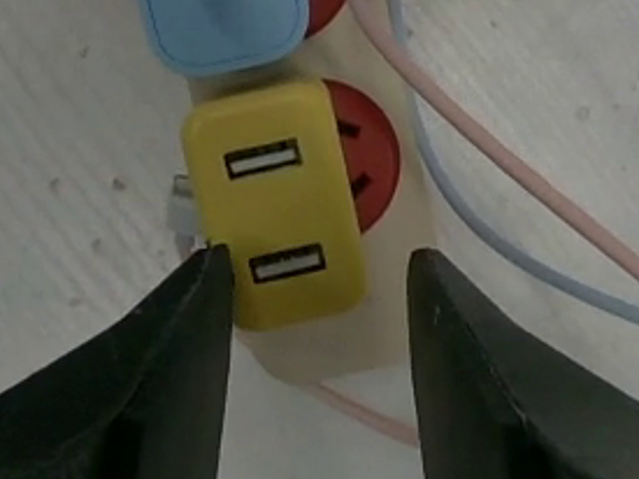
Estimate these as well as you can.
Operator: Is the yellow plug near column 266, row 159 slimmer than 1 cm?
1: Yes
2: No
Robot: 2
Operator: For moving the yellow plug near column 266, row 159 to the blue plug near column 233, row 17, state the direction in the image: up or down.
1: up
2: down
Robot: 1
